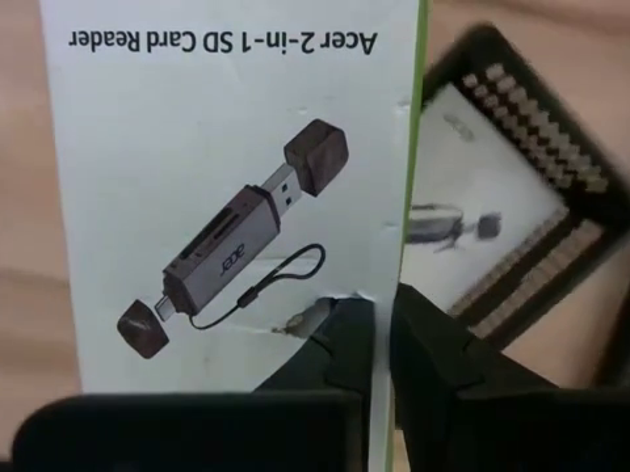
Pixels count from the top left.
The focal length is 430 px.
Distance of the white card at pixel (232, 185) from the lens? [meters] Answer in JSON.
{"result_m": 0.096}
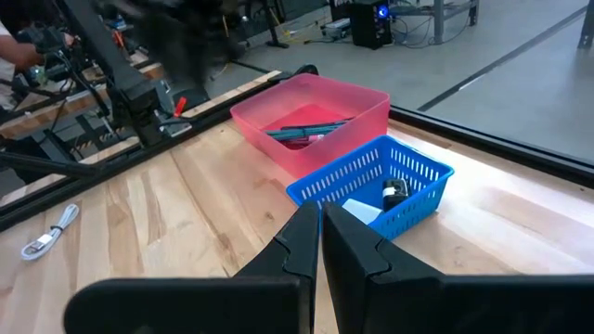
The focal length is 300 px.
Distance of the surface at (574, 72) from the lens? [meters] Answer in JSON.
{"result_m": 2.053}
